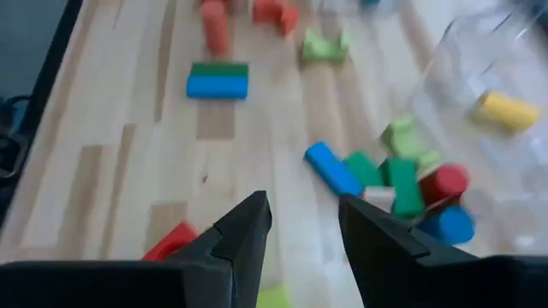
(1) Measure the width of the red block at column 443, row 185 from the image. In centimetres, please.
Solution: Best guess: 3.1 cm.
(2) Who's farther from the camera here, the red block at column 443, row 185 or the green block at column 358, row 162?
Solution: The green block, I'd say.
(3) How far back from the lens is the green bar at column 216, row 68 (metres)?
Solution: About 0.361 m.
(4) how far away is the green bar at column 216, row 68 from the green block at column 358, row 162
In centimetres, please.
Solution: It's about 21.6 cm.
